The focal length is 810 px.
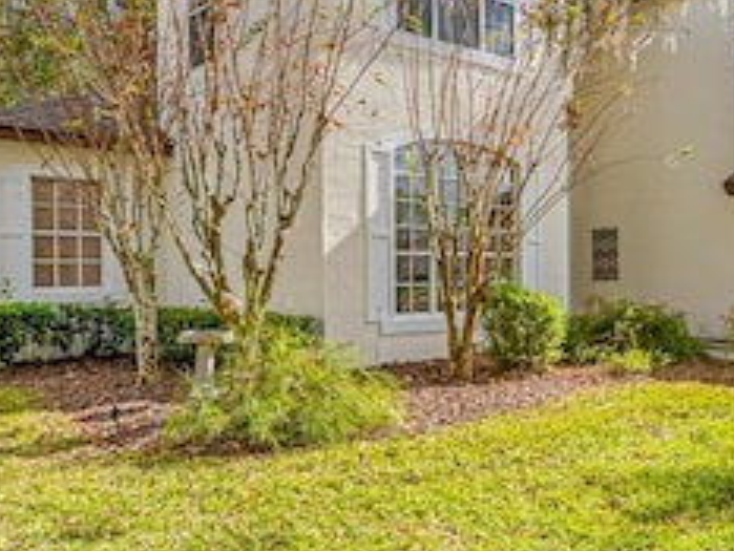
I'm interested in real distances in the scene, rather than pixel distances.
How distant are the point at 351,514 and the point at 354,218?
6.27 meters

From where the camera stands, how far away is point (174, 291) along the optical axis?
13797 millimetres

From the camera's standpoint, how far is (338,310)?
37.1 feet

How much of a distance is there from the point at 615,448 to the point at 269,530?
9.57ft

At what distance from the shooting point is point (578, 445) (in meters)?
6.78

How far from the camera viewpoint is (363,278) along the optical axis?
1144 cm

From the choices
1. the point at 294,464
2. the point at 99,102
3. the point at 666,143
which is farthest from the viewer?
the point at 666,143

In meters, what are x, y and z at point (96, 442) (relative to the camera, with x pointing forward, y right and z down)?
(7.98, -2.16, 1.45)

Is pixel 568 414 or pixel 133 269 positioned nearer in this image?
pixel 568 414

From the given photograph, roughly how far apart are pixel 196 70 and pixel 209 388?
5.60 m

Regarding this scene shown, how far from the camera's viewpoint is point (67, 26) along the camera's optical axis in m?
9.62

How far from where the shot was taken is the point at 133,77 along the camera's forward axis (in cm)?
931

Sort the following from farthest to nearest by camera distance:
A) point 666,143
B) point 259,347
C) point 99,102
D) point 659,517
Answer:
1. point 666,143
2. point 99,102
3. point 259,347
4. point 659,517

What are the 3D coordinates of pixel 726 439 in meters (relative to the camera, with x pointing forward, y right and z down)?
(6.67, 3.18, 1.47)

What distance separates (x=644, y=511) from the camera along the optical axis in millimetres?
5035

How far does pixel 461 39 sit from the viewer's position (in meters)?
11.7

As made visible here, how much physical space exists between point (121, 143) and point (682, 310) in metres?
9.53

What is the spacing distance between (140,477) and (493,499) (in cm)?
271

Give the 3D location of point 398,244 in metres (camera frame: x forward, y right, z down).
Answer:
(11.83, 0.57, -0.44)

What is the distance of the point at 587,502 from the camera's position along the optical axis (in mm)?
5318

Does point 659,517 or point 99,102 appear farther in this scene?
point 99,102

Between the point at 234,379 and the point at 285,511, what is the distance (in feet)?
8.07

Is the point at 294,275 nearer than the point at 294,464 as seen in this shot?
No
